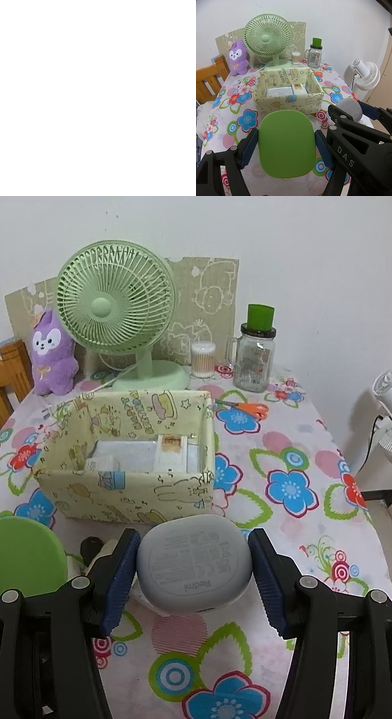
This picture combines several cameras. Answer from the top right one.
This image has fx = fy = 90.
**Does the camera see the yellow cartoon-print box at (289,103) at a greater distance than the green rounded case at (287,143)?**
Yes.

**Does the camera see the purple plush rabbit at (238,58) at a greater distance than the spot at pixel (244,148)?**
Yes.

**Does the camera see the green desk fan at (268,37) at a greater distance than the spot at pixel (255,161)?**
Yes.

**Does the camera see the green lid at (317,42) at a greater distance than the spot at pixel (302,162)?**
Yes.

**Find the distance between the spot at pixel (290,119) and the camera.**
117 mm.

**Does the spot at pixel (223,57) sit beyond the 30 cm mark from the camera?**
Yes.

